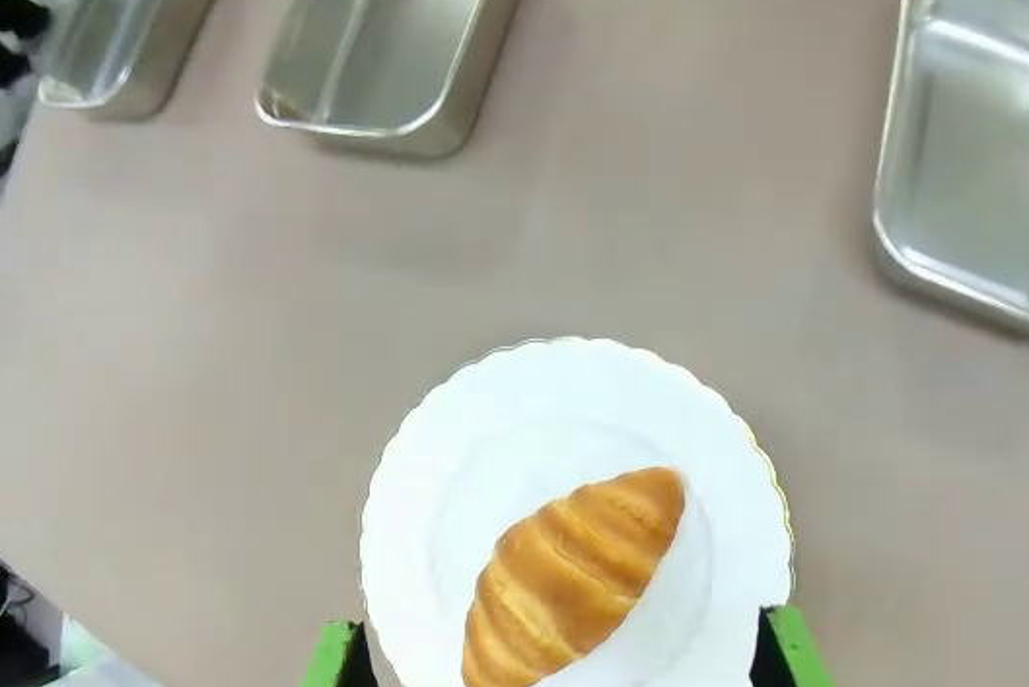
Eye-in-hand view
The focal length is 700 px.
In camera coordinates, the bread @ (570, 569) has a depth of 30.7cm.
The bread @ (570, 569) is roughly 6.7cm across.
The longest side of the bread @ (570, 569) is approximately 12.3cm.
